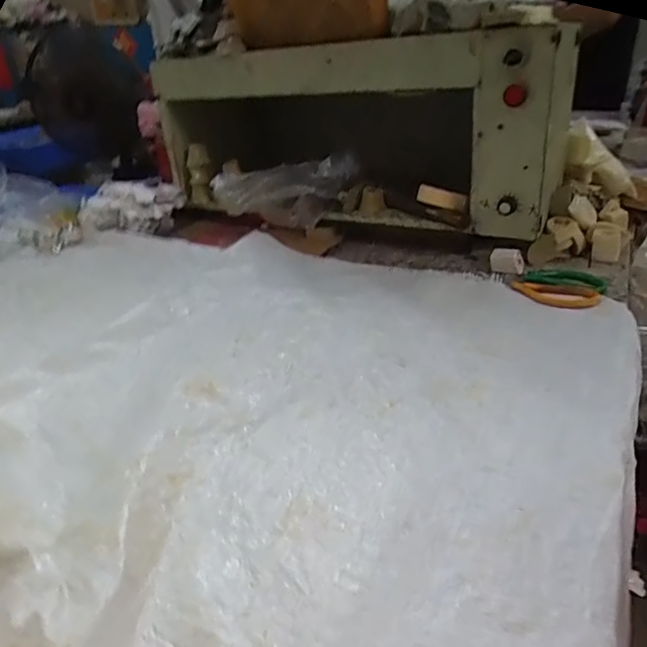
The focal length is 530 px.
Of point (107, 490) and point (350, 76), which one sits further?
point (350, 76)

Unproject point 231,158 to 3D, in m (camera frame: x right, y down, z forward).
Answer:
(-0.180, -0.322, 1.039)

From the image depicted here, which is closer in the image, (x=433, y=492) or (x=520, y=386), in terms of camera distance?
(x=433, y=492)

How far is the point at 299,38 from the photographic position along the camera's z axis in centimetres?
82.9

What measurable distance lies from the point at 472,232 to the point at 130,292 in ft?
1.730

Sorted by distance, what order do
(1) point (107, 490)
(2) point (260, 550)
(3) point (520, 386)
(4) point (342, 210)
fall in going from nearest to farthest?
(2) point (260, 550) < (1) point (107, 490) < (3) point (520, 386) < (4) point (342, 210)

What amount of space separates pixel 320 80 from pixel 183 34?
29.8 centimetres

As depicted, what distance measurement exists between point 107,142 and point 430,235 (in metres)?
1.196

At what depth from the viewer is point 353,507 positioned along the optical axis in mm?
422

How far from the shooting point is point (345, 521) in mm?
411

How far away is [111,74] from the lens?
1.483 meters

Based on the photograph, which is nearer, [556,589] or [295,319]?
[556,589]

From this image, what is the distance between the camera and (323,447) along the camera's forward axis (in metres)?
0.483

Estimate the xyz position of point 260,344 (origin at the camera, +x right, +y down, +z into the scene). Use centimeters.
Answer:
(-7.7, 2.5, 65.1)

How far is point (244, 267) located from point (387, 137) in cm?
31.0

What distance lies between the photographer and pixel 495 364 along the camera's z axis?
583 mm

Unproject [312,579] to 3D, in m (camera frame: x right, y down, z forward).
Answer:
(-0.007, 0.176, 0.368)

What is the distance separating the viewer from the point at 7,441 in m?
0.498

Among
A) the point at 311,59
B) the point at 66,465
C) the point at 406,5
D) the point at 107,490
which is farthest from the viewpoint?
the point at 311,59

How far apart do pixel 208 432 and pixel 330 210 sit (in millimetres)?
516

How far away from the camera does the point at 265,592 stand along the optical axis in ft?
1.193

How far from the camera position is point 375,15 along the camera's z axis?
2.349 feet

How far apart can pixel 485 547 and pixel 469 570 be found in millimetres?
23
